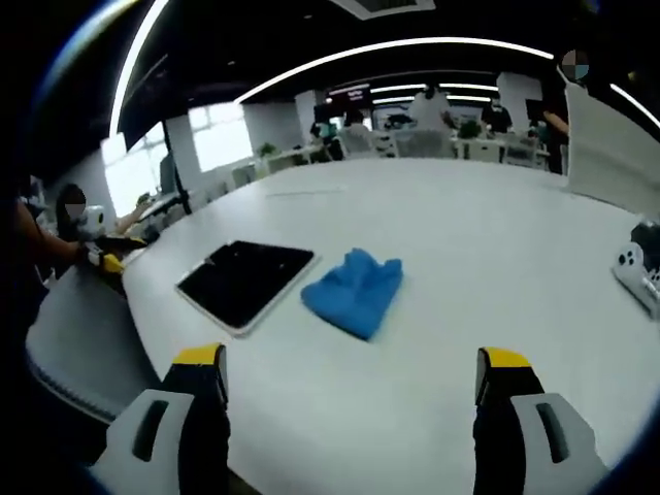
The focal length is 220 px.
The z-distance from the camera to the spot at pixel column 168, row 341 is 19.6 cm.
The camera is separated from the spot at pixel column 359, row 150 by 209.5 cm.
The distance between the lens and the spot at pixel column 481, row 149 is 205.8 cm.
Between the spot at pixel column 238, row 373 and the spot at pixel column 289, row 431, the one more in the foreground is the spot at pixel column 289, row 431.
